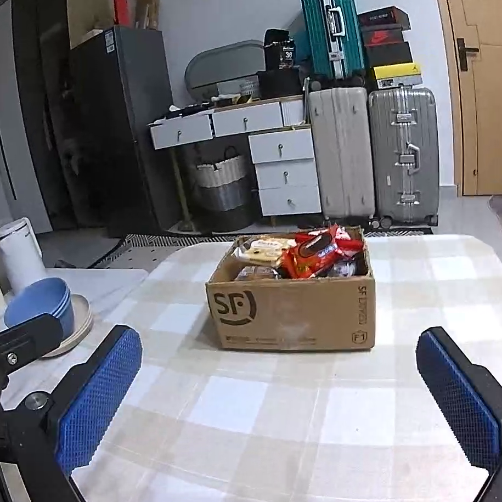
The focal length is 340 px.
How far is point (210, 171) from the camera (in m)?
2.095
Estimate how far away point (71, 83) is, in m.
2.147
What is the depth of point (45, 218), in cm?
285.1
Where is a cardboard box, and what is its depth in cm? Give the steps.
Position in the image: (319, 312)
Edge pixels: (207, 293), (374, 294)
Span in the image = √((374 − 207)² + (294 − 293)²) = 167 px
Actual span ≈ 21.0 cm
Depth = focal length × actual span ÷ span in the image = 340 × 21.0 ÷ 167 = 42.8 cm
